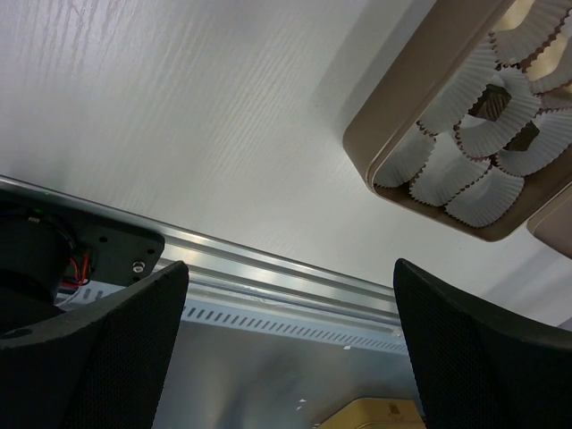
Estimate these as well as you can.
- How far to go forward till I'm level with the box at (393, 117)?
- 126 mm
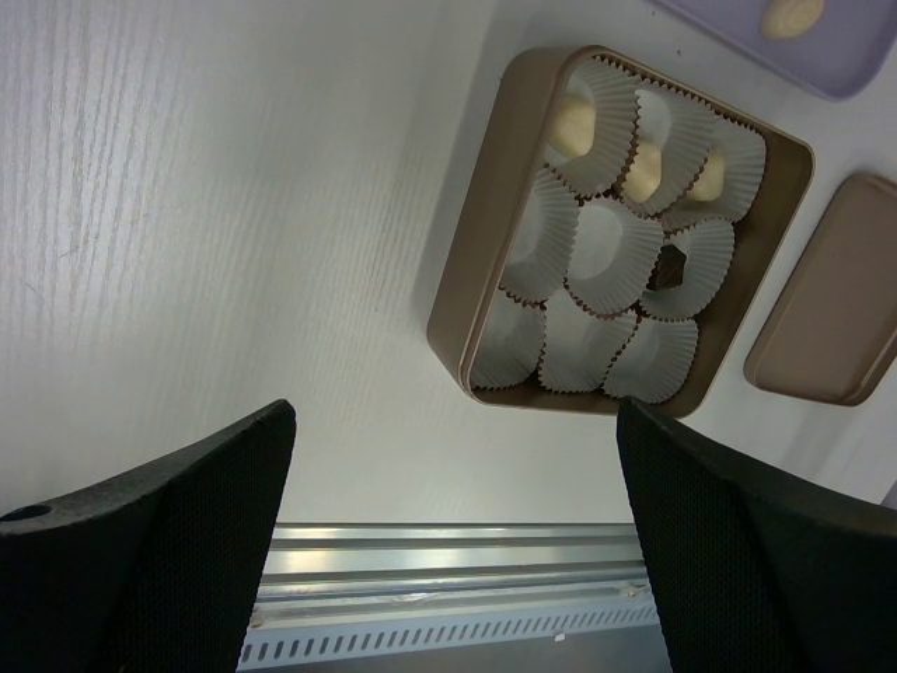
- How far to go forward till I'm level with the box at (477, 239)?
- 144 mm
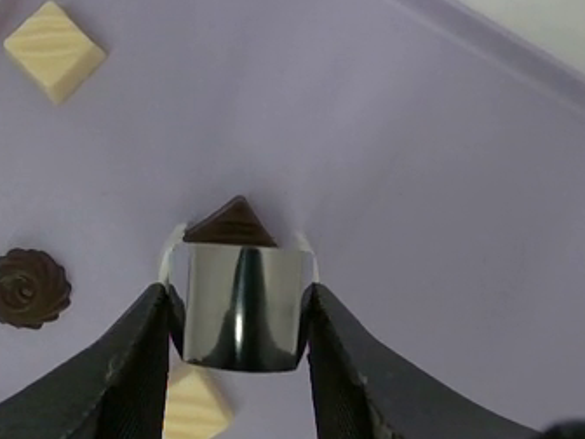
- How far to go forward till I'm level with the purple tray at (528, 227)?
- 84 mm
